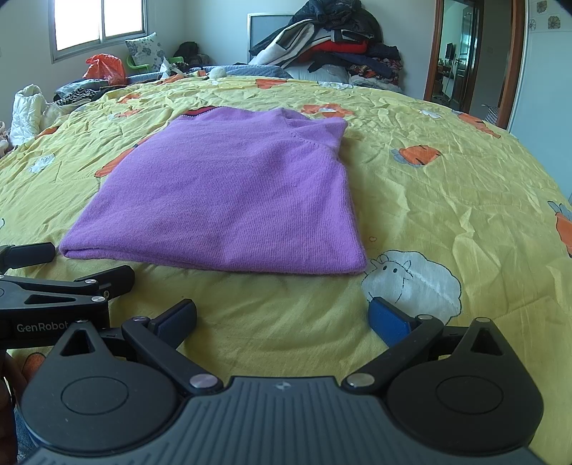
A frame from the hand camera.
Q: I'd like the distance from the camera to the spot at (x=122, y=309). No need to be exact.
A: 14 centimetres
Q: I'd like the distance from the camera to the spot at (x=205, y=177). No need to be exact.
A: 20 centimetres
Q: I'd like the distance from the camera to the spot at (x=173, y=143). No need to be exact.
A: 25 centimetres
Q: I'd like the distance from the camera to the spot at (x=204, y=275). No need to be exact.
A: 16 centimetres
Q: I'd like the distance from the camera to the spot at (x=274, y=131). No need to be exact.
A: 28 centimetres
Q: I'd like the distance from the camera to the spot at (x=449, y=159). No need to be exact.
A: 30 centimetres
